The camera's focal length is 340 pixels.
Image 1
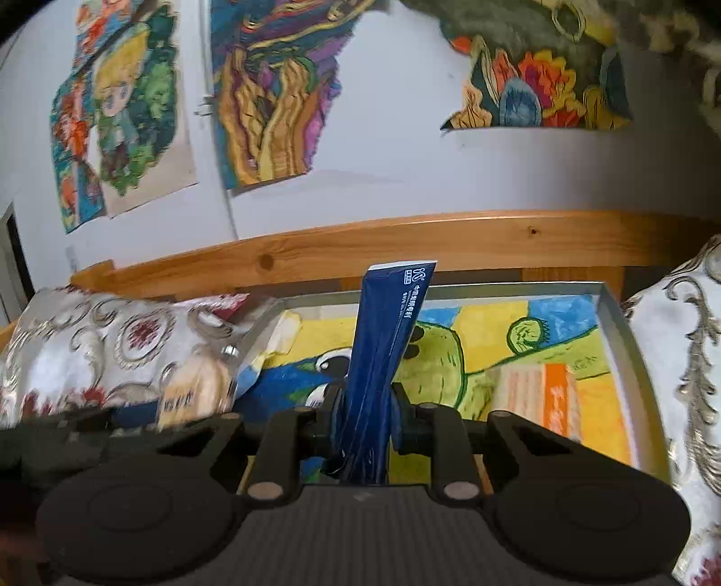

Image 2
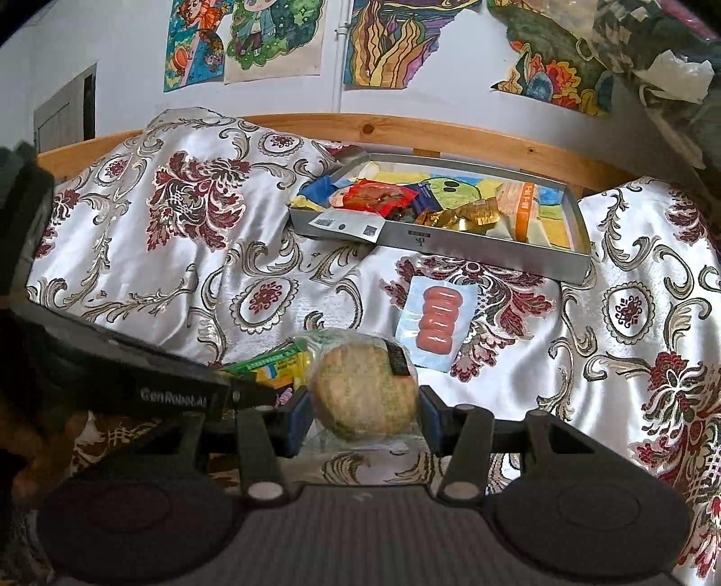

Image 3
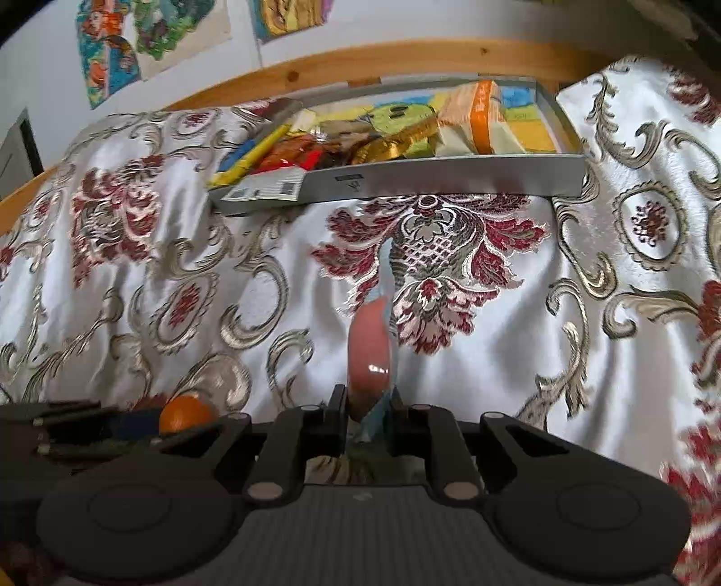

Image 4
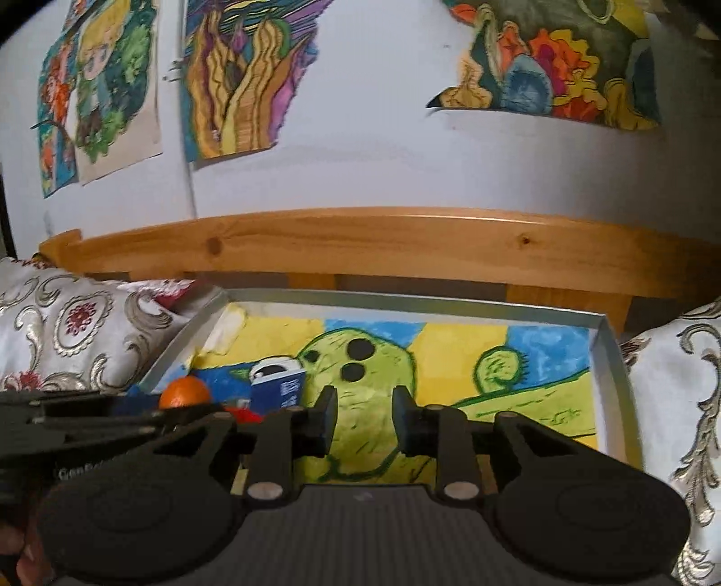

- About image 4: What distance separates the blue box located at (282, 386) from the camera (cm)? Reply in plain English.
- Around 23.4 centimeters.
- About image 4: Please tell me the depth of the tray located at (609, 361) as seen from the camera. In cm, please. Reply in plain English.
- 17.9 centimeters from the camera.
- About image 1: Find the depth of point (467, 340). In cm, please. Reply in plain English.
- Approximately 28.8 centimeters.
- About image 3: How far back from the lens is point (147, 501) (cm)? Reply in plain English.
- It's roughly 4.4 centimeters from the lens.
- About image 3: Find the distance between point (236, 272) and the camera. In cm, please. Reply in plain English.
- It's roughly 25.6 centimeters from the lens.
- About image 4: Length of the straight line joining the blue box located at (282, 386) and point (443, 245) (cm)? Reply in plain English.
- About 15.9 centimeters, straight-line.
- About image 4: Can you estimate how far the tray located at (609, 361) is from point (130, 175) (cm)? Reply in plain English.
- 59.6 centimeters or so.
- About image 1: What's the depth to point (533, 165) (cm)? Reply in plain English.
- The camera is 30.9 centimeters from point (533, 165).
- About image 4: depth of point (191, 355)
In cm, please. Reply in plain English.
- The depth is 28.1 centimeters.
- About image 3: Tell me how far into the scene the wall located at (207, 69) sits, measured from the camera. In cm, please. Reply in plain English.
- The wall located at (207, 69) sits about 46.5 centimeters away.
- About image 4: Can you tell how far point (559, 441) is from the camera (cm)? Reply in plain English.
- Depth: 6.9 centimeters.
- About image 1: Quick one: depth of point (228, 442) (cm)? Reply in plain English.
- Roughly 7.3 centimeters from the viewpoint.
